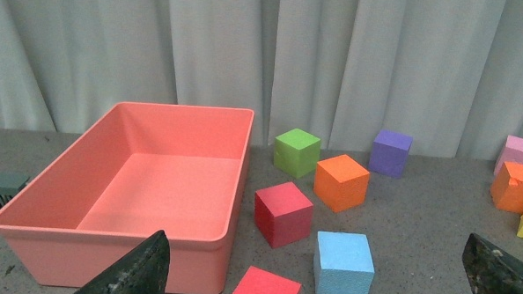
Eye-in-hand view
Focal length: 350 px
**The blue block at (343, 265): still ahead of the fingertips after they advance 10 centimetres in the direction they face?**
yes

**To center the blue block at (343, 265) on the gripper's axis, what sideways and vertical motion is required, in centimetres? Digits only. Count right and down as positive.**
[6, 20]

